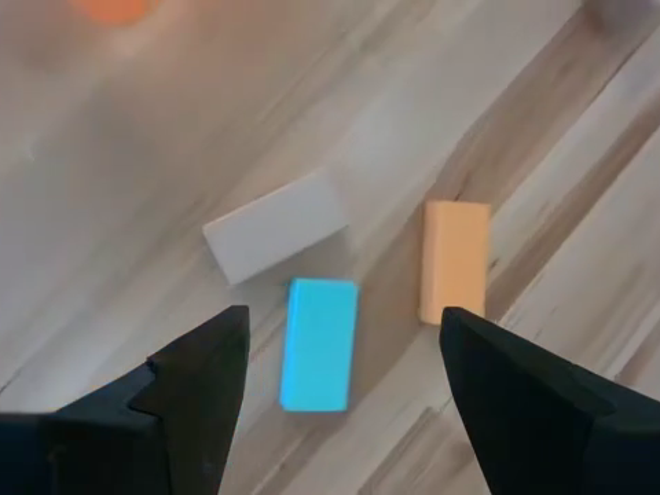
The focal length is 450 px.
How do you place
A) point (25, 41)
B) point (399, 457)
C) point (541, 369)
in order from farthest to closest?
point (399, 457) > point (25, 41) > point (541, 369)

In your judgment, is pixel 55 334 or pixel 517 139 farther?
pixel 517 139

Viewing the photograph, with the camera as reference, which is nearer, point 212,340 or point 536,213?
point 212,340

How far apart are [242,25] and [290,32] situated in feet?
0.073

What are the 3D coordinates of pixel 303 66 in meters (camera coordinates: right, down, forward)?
(-0.013, -0.084, 0.207)

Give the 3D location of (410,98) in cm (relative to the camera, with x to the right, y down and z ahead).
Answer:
(4.0, -7.4, 22.4)

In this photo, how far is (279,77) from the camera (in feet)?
0.671

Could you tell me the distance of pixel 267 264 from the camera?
19.4 centimetres

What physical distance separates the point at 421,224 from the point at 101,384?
16.7 centimetres

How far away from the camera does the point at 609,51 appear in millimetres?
259

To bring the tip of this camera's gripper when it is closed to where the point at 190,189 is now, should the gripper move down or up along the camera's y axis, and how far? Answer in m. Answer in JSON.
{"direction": "up", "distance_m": 0.046}

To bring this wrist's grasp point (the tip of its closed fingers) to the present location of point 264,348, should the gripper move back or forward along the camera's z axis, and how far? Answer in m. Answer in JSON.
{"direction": "forward", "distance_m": 0.098}

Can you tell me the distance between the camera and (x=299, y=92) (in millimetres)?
208

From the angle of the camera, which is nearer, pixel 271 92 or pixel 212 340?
pixel 212 340

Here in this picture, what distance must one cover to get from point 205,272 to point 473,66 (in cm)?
17.1

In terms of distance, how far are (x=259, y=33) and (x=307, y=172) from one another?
0.066 meters

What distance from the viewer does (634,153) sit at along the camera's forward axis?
268 mm

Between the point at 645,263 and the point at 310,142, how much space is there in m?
0.218

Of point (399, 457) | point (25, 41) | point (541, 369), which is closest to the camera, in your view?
point (541, 369)

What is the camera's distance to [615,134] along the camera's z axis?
0.263 m

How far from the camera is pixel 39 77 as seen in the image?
17.6cm

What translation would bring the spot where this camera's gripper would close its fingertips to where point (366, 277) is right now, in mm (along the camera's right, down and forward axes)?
(12, -6, 112)

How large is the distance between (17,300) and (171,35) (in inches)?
5.09

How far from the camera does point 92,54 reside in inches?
7.14

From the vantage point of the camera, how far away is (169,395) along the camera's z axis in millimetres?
62

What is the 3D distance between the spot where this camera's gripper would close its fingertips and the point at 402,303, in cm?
12.2

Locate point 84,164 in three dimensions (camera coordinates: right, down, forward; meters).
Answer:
(-0.103, -0.035, 0.182)
